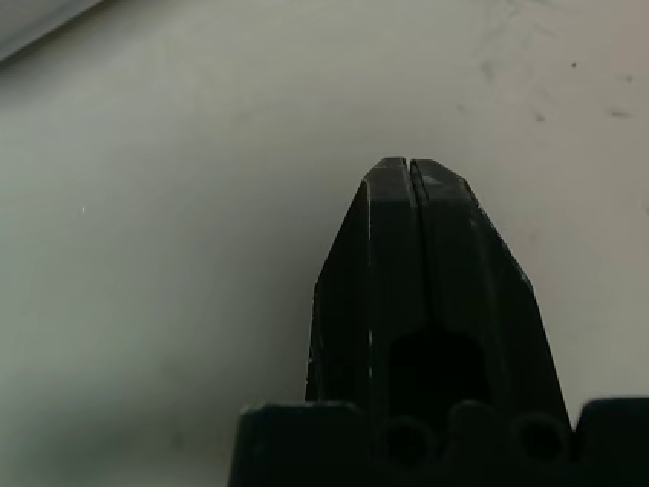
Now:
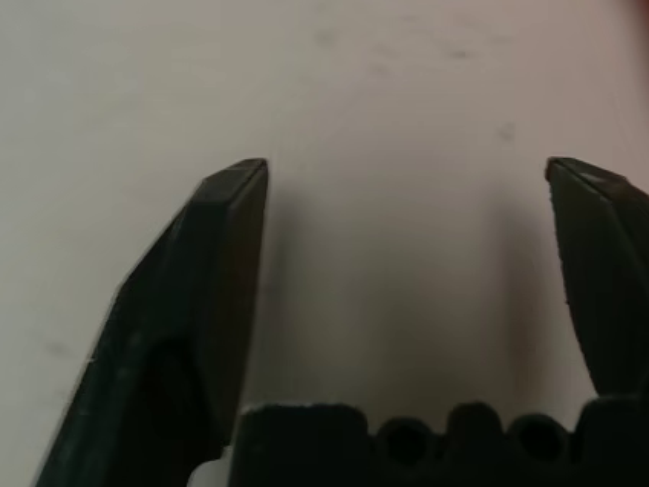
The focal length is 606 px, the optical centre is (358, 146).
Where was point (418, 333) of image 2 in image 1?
hidden
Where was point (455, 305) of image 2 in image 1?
[582, 389]
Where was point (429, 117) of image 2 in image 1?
[580, 177]
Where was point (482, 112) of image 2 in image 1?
[632, 181]
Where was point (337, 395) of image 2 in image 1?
hidden
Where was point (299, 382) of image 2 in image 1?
hidden
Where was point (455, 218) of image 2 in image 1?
[593, 292]
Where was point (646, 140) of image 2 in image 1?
out of view
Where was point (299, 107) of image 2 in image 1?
[453, 142]
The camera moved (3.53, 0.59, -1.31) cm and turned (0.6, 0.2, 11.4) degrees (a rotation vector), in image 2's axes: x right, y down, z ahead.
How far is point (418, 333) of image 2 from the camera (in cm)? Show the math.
Match in image 1: hidden, so can't triangulate
Depth by eye ≈ 14.1 cm
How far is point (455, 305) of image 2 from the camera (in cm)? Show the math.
Match in image 1: (582, 389)
Lens distortion: small
With the camera's turn undone = (582, 389) rotated by (-0.6, -0.2, -11.4) degrees = (625, 347)
Disparity in x = 625 - 455 = 170 px
Pixels from centre = 625 - 358 = 267 px
Depth = (focal length × move right - pixels from centre × move ahead) / disparity = (606 × 3.53 - 267 × (-1.31)) / 170 = (2139.18 - (-349.77)) / 170 = 2488.95 / 170 = 14.6 cm
